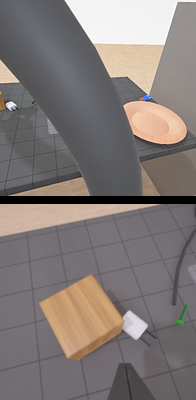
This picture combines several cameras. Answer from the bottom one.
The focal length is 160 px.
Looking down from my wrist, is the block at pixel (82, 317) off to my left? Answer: Yes
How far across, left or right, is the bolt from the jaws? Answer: Right: 0.09 meters
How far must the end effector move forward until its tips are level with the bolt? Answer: 0.12 meters
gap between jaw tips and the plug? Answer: 0.10 meters
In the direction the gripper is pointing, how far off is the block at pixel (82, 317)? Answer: 0.06 meters
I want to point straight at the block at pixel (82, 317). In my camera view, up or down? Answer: Up
